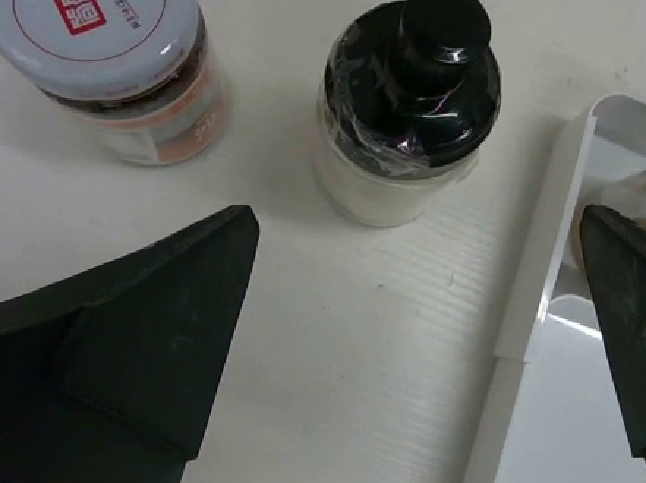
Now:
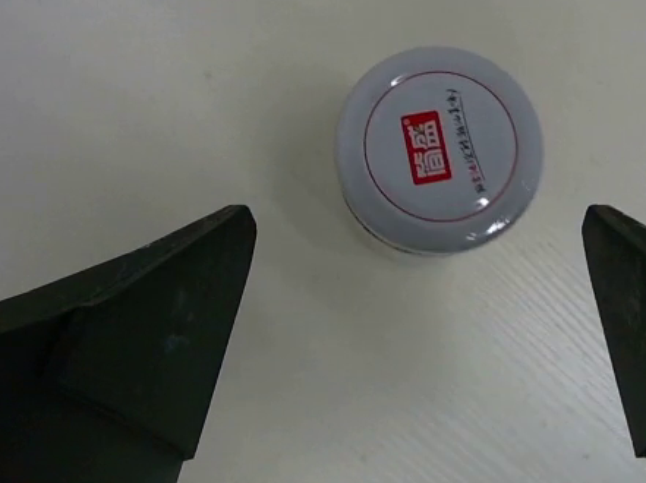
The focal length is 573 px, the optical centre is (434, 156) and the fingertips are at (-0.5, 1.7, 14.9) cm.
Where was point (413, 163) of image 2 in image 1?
[67, 18]
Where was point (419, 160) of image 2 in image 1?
[72, 15]
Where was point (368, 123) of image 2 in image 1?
out of view
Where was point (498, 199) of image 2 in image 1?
[155, 30]
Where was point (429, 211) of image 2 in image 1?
[91, 53]
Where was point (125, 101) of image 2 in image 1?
out of view
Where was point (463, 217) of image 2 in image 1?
[124, 51]
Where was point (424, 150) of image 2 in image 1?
[75, 5]
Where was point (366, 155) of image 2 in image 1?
[18, 20]
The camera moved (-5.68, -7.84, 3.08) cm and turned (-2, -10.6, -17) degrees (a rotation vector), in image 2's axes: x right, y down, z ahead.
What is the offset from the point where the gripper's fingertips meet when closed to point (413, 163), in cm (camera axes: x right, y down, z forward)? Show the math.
Match in image 1: (67, 18)
Lens distortion: small
Without the rotation = (67, 18) rotated by (2, 10.6, 17) degrees = (250, -70)
Disparity in y = -70 - 163 = -233 px
Pixels from centre = -70 - 156 = -226 px
Depth = (focal length * move down - pixels from centre * move ahead) / disparity = (573 * (-7.84) - (-226) * 3.08) / (-233) = (-4492.32 - (-696.08)) / (-233) = -3796.24 / (-233) = 16.3 cm
Right of the camera = (x - centre x) * depth / focal length = (413 - 434) * 16.3 / 573 = -0.6 cm
Down from the camera = (y - centre y) * depth / focal length = (163 - 156) * 16.3 / 573 = 0.2 cm
Offset = (right, down, depth) - fingertips = (-0.6, 0.2, 16.3) - (-0.5, 1.7, 14.9) = (-0.1, -1.5, 1.4) cm
Would closing now pinch that exact spot? no
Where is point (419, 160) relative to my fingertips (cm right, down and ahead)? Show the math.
Match in image 1: (72, 15)
Lens distortion: small
Without the rotation = (72, 15) rotated by (2, 10.6, 17) degrees = (255, -71)
Disparity in y = -71 - 160 = -231 px
Pixels from centre = -71 - 156 = -227 px
Depth = (focal length * move down - pixels from centre * move ahead) / disparity = (573 * (-7.84) - (-227) * 3.08) / (-231) = (-4492.32 - (-699.16)) / (-231) = -3793.16 / (-231) = 16.4 cm
Right of the camera = (x - centre x) * depth / focal length = (419 - 434) * 16.4 / 573 = -0.4 cm
Down from the camera = (y - centre y) * depth / focal length = (160 - 156) * 16.4 / 573 = 0.1 cm
Offset = (right, down, depth) - fingertips = (-0.4, 0.1, 16.4) - (-0.5, 1.7, 14.9) = (0.1, -1.6, 1.5) cm
Would closing now pinch that exact spot? no
